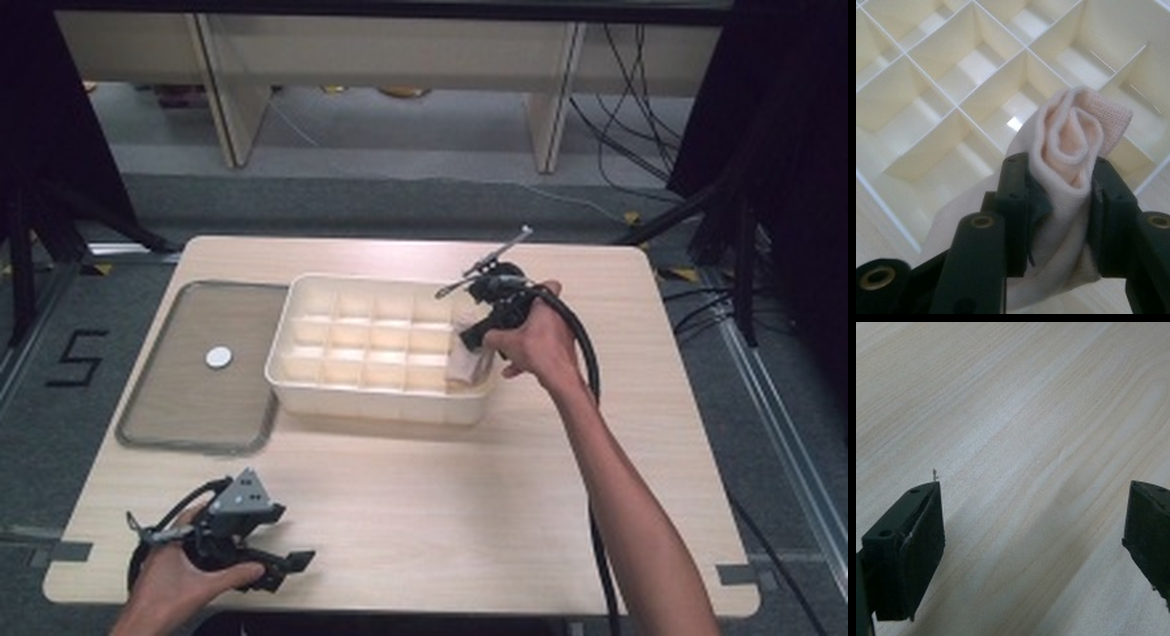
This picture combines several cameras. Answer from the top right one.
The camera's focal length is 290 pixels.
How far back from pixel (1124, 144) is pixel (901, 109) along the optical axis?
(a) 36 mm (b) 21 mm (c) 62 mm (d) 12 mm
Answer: (c)
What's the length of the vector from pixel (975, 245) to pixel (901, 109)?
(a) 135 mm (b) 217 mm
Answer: (b)
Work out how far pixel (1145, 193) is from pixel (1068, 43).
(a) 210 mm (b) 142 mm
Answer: (b)
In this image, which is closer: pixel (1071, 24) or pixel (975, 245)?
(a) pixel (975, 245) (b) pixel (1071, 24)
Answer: (a)
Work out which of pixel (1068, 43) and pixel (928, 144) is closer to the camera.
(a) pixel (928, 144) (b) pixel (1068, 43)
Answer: (a)
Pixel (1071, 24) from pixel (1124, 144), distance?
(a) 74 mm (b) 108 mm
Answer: (b)
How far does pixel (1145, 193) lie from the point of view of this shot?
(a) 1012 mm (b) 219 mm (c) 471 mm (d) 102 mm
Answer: (b)
